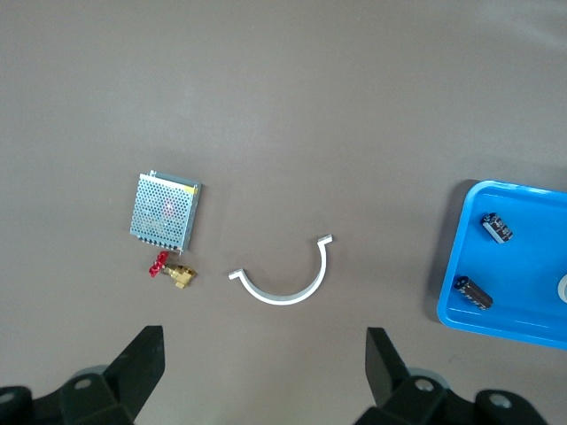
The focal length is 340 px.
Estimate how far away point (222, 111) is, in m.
0.601
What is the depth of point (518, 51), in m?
0.552
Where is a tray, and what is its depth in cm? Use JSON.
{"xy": [520, 272], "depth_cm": 60.2}
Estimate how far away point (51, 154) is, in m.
0.635
